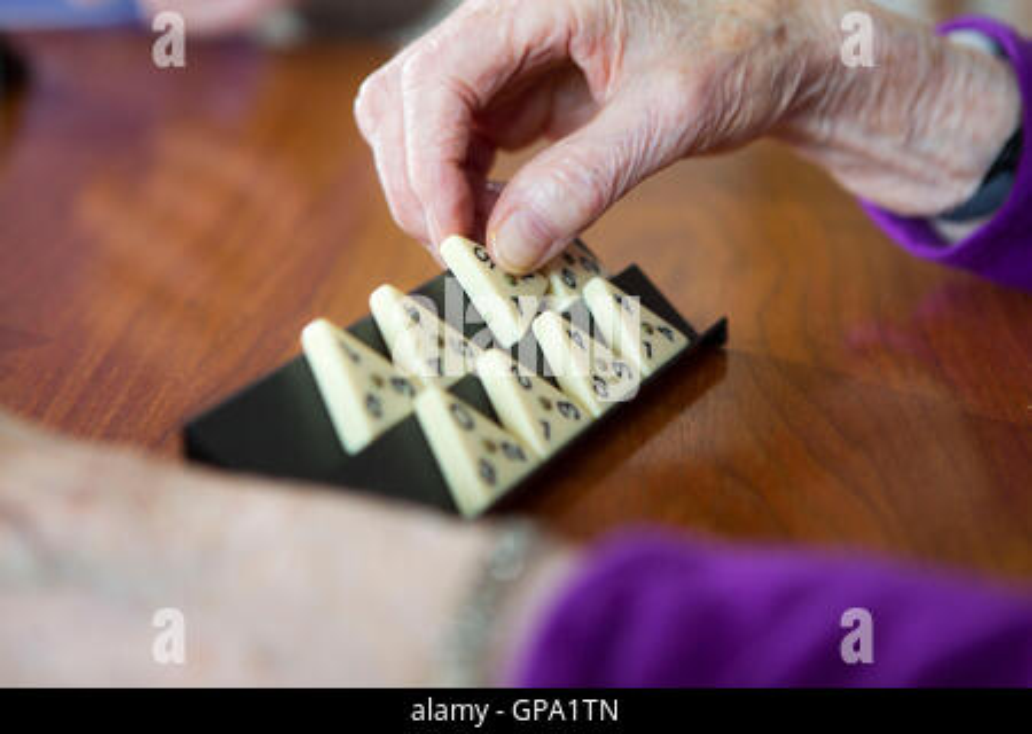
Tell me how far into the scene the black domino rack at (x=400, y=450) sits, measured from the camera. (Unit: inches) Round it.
Maybe 16 in.
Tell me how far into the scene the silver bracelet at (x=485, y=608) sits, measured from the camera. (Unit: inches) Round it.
Maybe 13 in.
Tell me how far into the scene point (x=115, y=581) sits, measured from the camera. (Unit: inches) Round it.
Maybe 13 in.
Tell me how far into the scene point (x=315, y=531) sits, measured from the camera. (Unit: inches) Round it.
Maybe 13 in.
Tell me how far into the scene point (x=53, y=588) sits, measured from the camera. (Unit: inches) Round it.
Maybe 13 in.
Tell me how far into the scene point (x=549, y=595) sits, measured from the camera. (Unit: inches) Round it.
Maybe 13 in.
